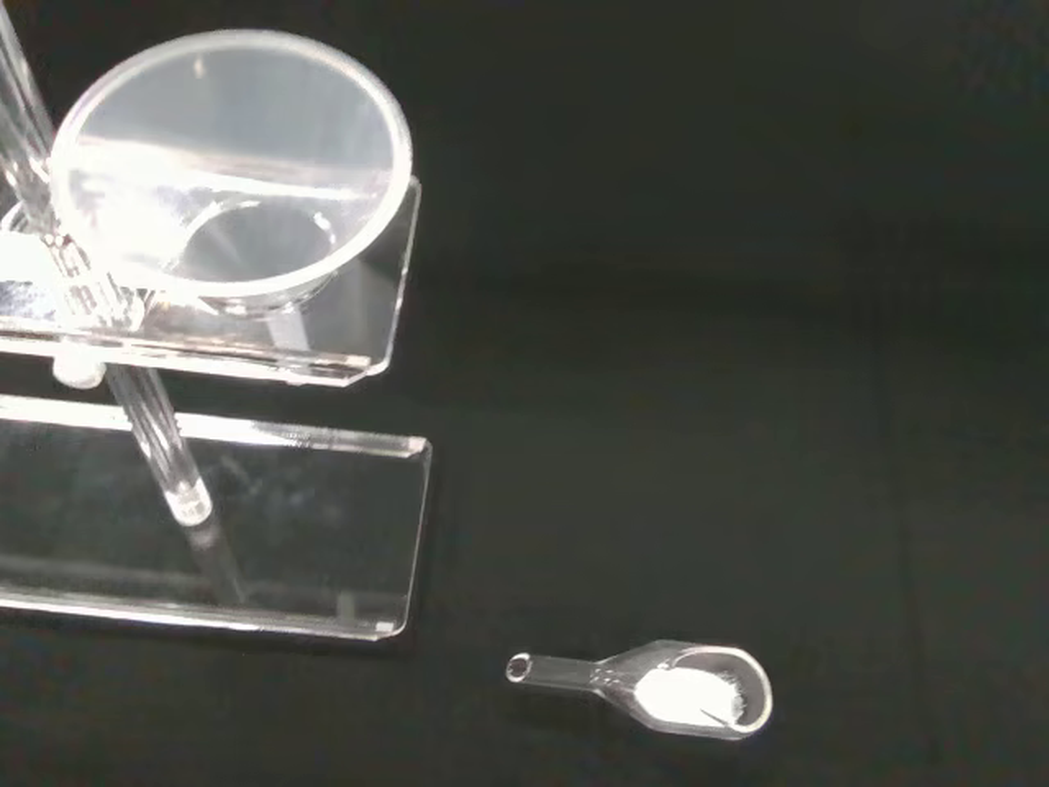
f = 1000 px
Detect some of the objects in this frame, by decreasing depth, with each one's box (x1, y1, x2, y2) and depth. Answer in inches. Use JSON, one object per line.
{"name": "clear acrylic stand", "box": [0, 13, 431, 641], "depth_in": 17.5}
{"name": "glass weighing scoop", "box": [506, 641, 772, 741], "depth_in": 16.1}
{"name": "white powder", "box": [634, 667, 744, 728], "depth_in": 16.1}
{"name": "clear glass rod", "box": [0, 3, 213, 526], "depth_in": 11.0}

